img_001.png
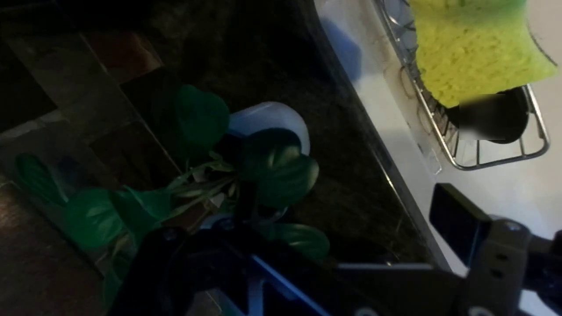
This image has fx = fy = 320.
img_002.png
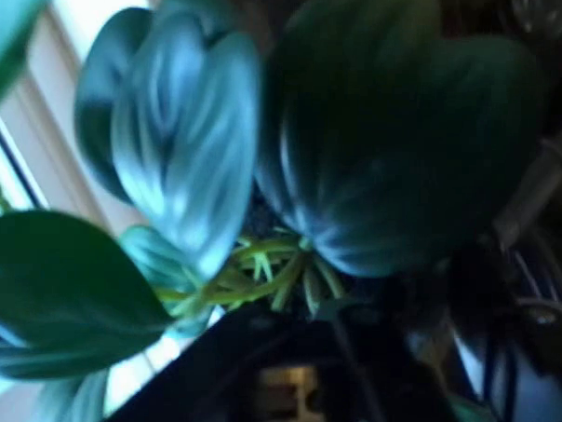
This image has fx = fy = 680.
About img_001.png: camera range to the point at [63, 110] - 22.6cm
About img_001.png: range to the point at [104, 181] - 23.5cm
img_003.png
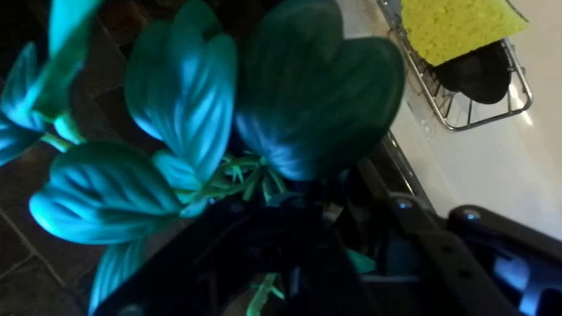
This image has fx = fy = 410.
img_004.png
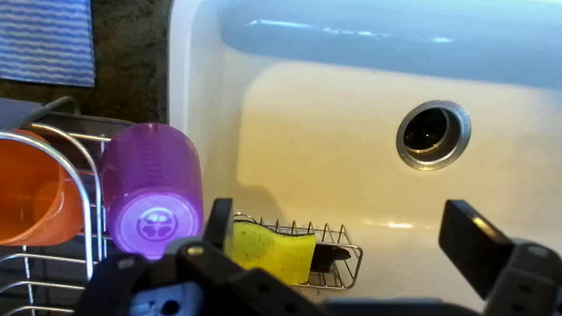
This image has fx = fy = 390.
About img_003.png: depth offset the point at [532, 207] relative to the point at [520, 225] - 38.0cm
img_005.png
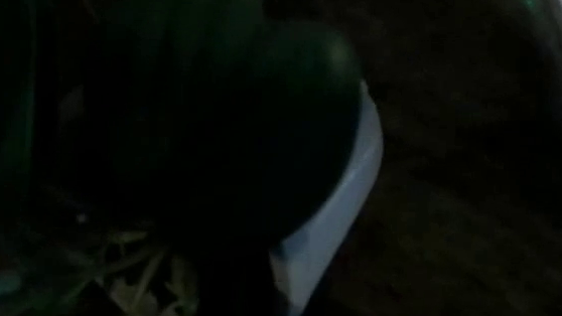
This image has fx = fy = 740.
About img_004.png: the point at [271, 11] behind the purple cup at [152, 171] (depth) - 27.4cm
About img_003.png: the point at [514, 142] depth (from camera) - 47.3cm
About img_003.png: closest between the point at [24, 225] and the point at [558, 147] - The point at [24, 225]
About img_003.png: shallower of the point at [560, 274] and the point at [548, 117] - The point at [560, 274]
